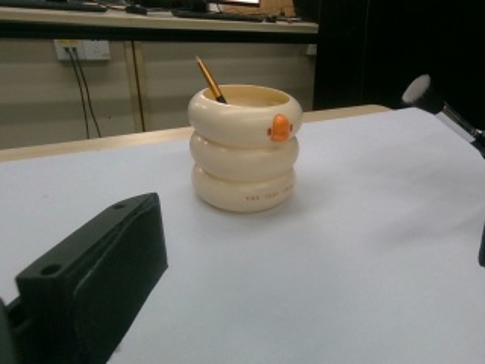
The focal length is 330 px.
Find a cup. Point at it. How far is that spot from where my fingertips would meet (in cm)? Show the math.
Where the fingertips would meet: pixel (319, 201), depth ~ 11.2 cm
Cup: pixel (243, 143), depth ~ 26.6 cm
Ahead = object depth - fingertip depth = 26.6 - 11.2 = 15.4 cm
Right of the fingertips ~ -4.7 cm
Down from the fingertips ~ -3.8 cm
Straight-line distance = sqrt(ahead**2 + right**2 + down**2) = sqrt(15.4**2 + (-4.7)**2 + (-3.8)**2) = 16.5 cm
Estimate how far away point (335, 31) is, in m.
1.395
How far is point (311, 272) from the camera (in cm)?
24.5
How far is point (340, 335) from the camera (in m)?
0.199
